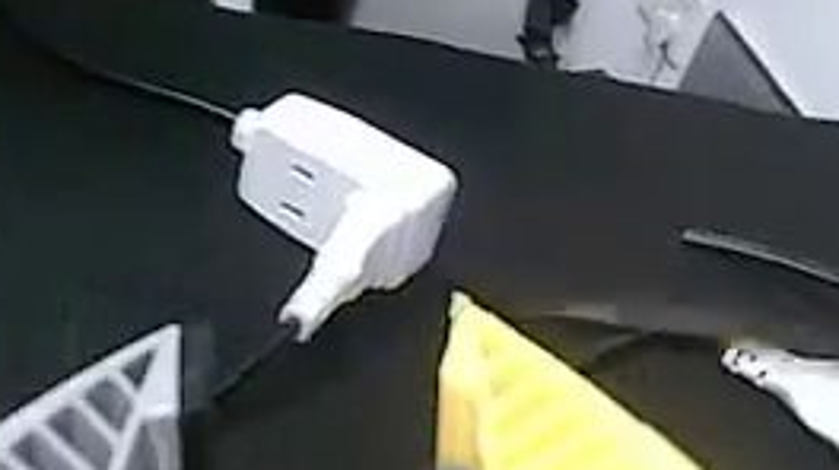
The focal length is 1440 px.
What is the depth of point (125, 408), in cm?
11.3
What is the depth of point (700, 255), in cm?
38.8
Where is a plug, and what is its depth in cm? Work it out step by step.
Pixel: (328, 182)
Edges: (319, 101), (383, 288)
Apparent size = √((383 - 319)² + (288 - 101)²) = 198 px
Real size ≈ 4.9 cm
Distance = focal length · real size / apparent size = 1440 · 4.9 / 198 = 35.6 cm
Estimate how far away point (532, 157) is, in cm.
40.9
